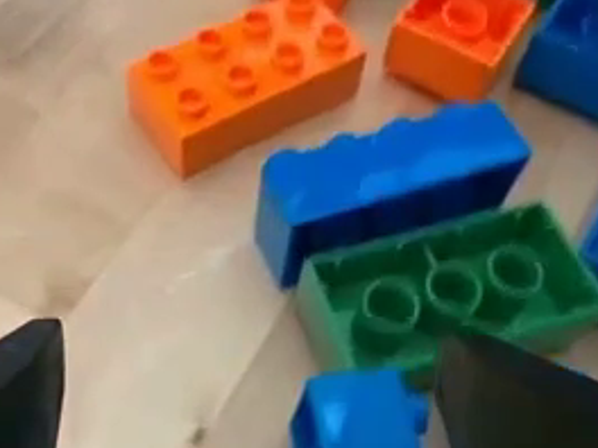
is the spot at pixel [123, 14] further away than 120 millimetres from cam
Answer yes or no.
Yes

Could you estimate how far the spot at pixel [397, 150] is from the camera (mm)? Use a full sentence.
Seen from the camera, the spot at pixel [397, 150] lies at a depth of 187 millimetres.

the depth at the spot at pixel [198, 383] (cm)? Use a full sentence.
The z-distance from the camera to the spot at pixel [198, 383] is 18.0 centimetres.

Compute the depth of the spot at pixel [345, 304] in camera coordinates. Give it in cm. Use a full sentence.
From the lens, the spot at pixel [345, 304] is about 17.9 centimetres away.

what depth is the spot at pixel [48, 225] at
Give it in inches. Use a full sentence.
The spot at pixel [48, 225] appears at a camera distance of 7.8 inches.

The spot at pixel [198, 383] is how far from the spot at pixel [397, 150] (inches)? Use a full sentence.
A string stretched from the spot at pixel [397, 150] to the spot at pixel [198, 383] would measure 3.0 inches.

